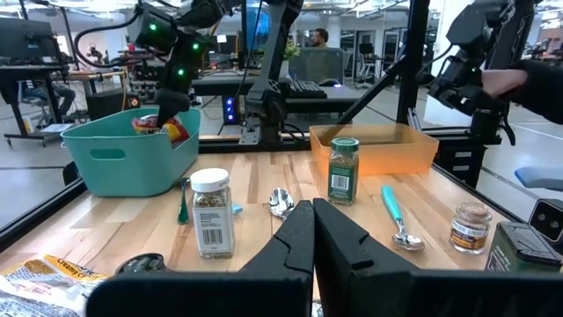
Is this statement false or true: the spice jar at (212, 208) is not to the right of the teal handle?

true

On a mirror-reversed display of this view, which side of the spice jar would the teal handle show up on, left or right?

left

